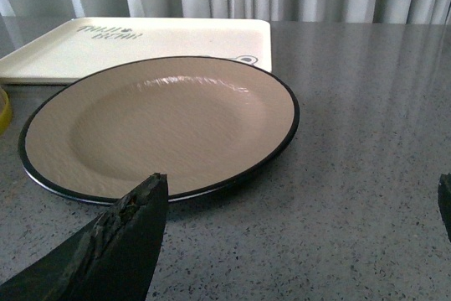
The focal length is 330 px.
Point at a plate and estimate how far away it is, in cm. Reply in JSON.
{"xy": [160, 122], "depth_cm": 32.2}
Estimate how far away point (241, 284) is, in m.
0.20
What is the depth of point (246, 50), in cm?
54.7
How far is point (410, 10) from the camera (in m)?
0.71
